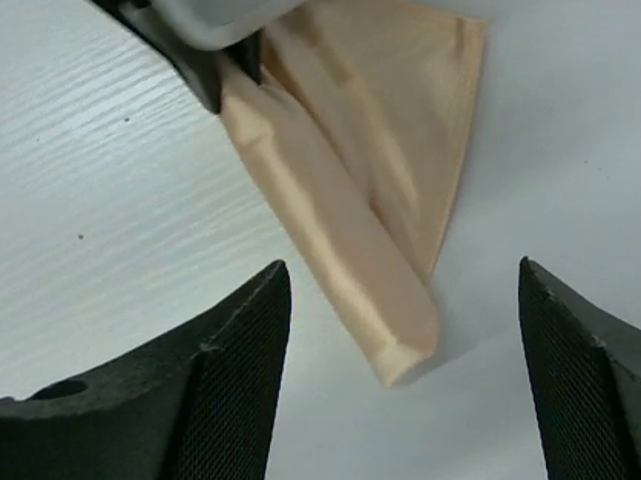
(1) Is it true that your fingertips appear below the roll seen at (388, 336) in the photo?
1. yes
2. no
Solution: 2
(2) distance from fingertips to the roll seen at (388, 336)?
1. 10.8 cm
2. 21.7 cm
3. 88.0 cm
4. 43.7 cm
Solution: 1
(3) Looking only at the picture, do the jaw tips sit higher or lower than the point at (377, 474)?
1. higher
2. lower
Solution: 1
